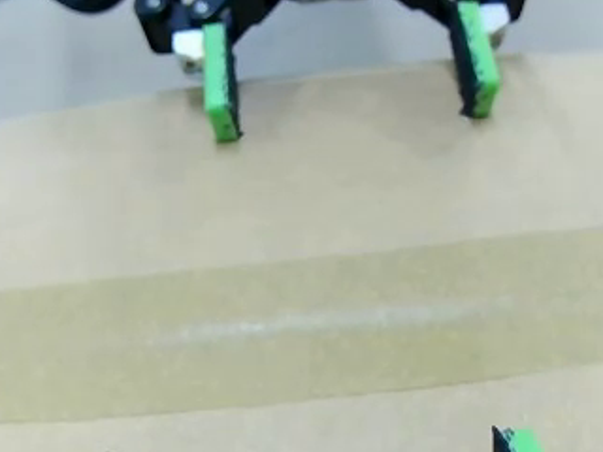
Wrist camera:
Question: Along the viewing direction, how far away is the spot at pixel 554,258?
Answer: 7.3 inches

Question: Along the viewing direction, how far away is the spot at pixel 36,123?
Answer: 10.3 inches

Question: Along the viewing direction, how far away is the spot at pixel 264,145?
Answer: 9.2 inches

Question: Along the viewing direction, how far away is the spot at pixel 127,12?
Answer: 22.0 inches

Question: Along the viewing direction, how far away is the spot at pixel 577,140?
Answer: 8.8 inches

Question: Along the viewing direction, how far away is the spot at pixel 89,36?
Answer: 21.1 inches

